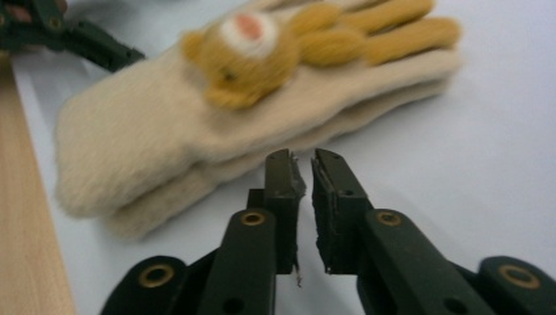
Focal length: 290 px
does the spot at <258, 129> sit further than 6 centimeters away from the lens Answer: yes
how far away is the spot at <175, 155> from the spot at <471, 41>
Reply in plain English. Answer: Between the spot at <471, 41> and the spot at <175, 155>, the distance is 18.0 centimeters.
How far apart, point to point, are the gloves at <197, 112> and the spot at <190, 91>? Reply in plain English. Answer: Taking depth into account, the gloves at <197, 112> and the spot at <190, 91> are 1.3 centimeters apart.
